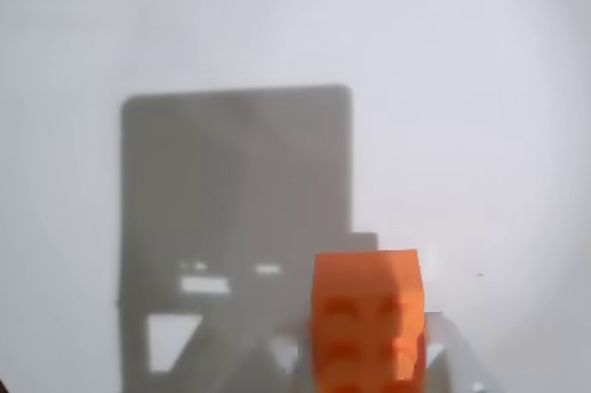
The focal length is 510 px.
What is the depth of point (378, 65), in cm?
12.8
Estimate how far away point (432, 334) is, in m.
0.101
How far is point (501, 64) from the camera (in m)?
0.119
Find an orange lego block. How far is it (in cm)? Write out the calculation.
Position in the image: (367, 334)
Endpoints: (313, 354), (425, 351)
Size in the image = √((425 - 313)² + (354 - 351)²) = 112 px
Physical size ≈ 2.2 cm
Distance from the camera = focal length × physical size / size in the image = 510 × 2.2 / 112 = 10.0 cm
